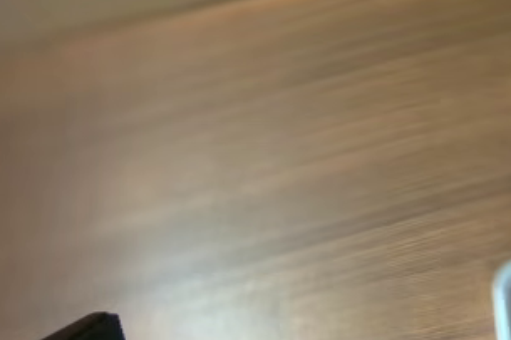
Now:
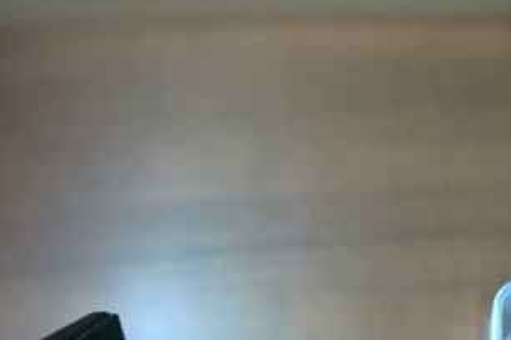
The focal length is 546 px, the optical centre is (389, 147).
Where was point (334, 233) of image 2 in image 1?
[318, 225]
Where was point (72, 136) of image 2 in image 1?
[30, 171]
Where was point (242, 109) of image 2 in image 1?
[198, 106]
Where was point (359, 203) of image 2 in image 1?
[340, 187]
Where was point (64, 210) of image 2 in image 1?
[36, 252]
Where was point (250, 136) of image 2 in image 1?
[212, 134]
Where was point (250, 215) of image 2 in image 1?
[226, 222]
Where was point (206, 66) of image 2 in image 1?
[153, 65]
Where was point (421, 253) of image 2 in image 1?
[416, 231]
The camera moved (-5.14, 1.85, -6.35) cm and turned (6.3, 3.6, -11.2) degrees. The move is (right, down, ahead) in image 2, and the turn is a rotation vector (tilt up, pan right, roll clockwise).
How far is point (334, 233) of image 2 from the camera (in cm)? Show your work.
In image 1: (318, 225)
Lens distortion: small
With the camera's turn undone = (318, 225) rotated by (-6.3, -3.6, 11.2) degrees = (261, 269)
Disparity in x = 261 - 334 = -73 px
Pixels from centre = 261 - 389 = -128 px
Depth = (focal length * move right - pixels from centre * move ahead) / disparity = (546 * (-5.14) - (-128) * (-6.35)) / (-73) = (-2806.44 - 812.8) / (-73) = -3619.24 / (-73) = 49.6 cm
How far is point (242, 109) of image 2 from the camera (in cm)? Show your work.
In image 1: (198, 106)
Lens distortion: small
With the camera's turn undone = (198, 106) rotated by (-6.3, -3.6, 11.2) degrees = (166, 125)
Disparity in x = 166 - 242 = -76 px
Pixels from centre = 166 - 389 = -223 px
Depth = (focal length * move right - pixels from centre * move ahead) / disparity = (546 * (-5.14) - (-223) * (-6.35)) / (-76) = (-2806.44 - 1416.05) / (-76) = -4222.49 / (-76) = 55.6 cm
